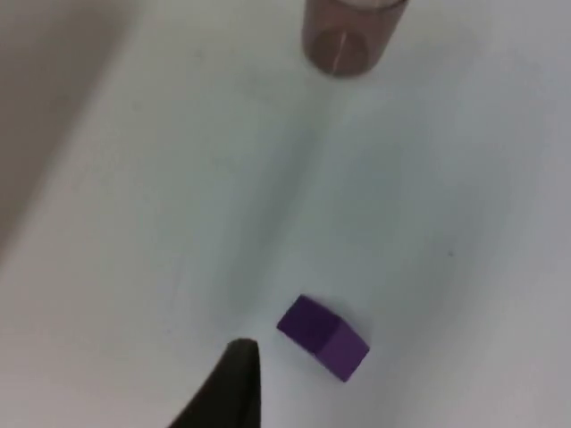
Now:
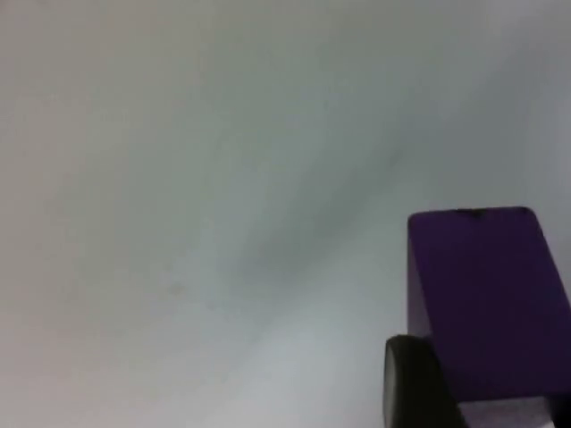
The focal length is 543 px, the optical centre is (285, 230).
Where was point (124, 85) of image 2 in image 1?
[130, 222]
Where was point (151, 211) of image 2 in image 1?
[155, 290]
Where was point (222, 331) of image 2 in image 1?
[208, 354]
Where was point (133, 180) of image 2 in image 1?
[142, 274]
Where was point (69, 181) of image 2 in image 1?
[104, 282]
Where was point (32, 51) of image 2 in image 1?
[75, 213]
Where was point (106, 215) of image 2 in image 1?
[129, 298]
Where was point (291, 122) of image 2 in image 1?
[228, 226]
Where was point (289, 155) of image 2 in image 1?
[230, 244]
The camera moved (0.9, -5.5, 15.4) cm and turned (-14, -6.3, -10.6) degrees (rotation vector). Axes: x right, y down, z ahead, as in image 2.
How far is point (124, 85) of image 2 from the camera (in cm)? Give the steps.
In image 1: (130, 222)
Lens distortion: small
Without the rotation = (130, 222) rotated by (14, 6.3, 10.6) degrees = (205, 65)
Parallax in x = 205 - 124 = 81 px
Pixels from centre = 205 - 285 = -80 px
Depth = (focal length * move right - pixels from centre * move ahead) / parallax = (543 * 0.9 - (-80) * 15.4) / 81 = (488.7 - (-1232)) / 81 = 1720.7 / 81 = 21.2 cm
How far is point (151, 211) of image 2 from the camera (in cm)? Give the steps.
In image 1: (155, 290)
Lens distortion: small
Without the rotation = (155, 290) rotated by (14, 6.3, 10.6) degrees = (220, 138)
Parallax in y = 138 - 211 = -73 px
Pixels from centre = 138 - 230 = -92 px
Depth = (focal length * move down - pixels from centre * move ahead) / parallax = (543 * (-5.5) - (-92) * 15.4) / (-73) = (-2986.5 - (-1416.8)) / (-73) = -1569.7 / (-73) = 21.5 cm
